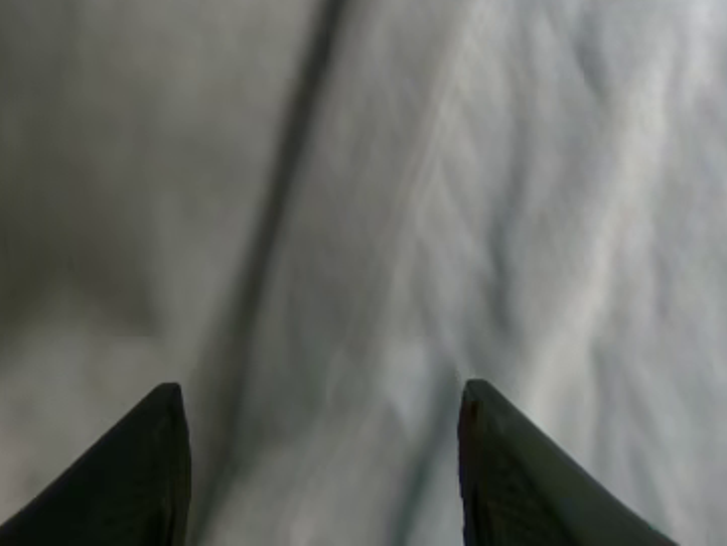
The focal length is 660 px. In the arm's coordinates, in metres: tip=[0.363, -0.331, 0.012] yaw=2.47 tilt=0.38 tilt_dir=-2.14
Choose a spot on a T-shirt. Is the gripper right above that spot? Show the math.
T-shirt: at (591, 123)
Going straight down, the gripper lands at: (326, 377)
Error right in the image ≈ 0.043 m
Error up in the image ≈ 0.043 m
Image right, in the arm's axes = (cos(yaw), sin(yaw)) = (cos(2.47), sin(2.47)) = (-0.783, 0.622)
Image up, in the arm's axes = (-sin(yaw), cos(yaw)) = (-0.622, -0.783)
Move = error right · image right + error up · image up = 0.043 · (-0.783, 0.622) + 0.043 · (-0.622, -0.783) = (-0.060, -0.007) m
Goal = tip + move = (0.363, -0.331) + (-0.060, -0.007) = (0.303, -0.338) m
Distance to move = √((-0.060)² + (-0.007)²) = 0.060 m
Lined up (within 0.02 m)? 0.060 ≥ 0.02, so no
